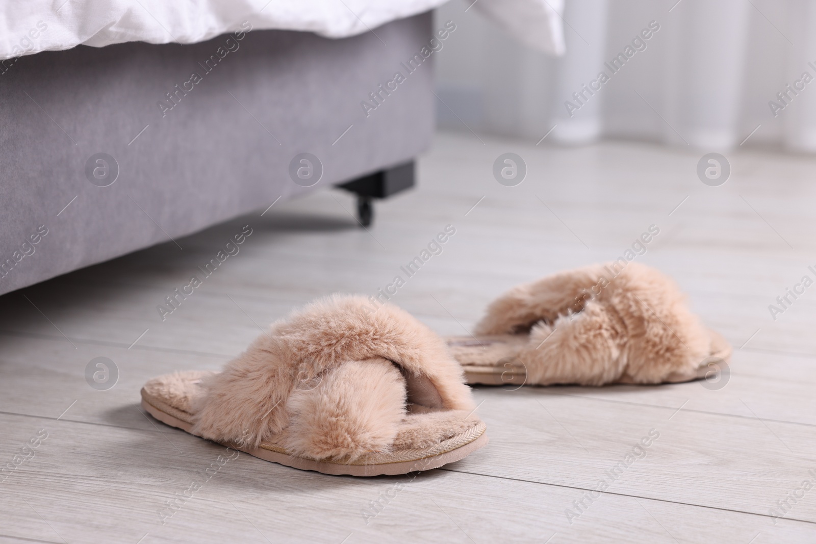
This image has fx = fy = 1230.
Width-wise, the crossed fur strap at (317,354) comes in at 65 millimeters.
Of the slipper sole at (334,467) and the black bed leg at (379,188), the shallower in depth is the slipper sole.
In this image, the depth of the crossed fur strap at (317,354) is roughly 795 millimeters.
